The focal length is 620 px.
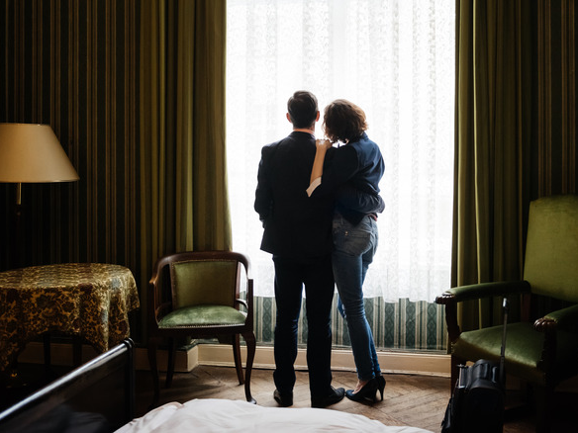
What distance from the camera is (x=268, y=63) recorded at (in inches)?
143

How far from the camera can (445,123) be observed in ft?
11.5

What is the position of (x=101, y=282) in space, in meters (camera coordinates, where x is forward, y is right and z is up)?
(3.11, -0.93, -0.33)

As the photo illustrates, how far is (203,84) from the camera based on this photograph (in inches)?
145

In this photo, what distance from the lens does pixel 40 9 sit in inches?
153

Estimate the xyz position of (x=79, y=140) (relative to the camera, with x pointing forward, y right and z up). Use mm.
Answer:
(3881, -1292, 468)

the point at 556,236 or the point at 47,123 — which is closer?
the point at 556,236

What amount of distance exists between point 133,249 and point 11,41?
1510mm

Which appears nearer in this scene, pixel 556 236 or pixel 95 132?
pixel 556 236

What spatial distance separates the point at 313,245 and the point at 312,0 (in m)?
1.56

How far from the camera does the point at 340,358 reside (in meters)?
3.69

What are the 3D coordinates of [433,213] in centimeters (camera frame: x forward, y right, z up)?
(353, 84, 2)

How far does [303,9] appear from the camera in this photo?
3.60 metres

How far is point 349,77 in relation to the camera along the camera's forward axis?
360 centimetres

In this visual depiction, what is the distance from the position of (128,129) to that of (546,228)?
8.11ft

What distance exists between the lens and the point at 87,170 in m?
3.87

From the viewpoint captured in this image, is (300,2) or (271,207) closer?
(271,207)

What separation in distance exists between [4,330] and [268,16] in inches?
86.7

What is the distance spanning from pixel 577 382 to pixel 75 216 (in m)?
3.10

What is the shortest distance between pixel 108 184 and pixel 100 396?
2219mm

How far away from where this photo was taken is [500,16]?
10.8 feet
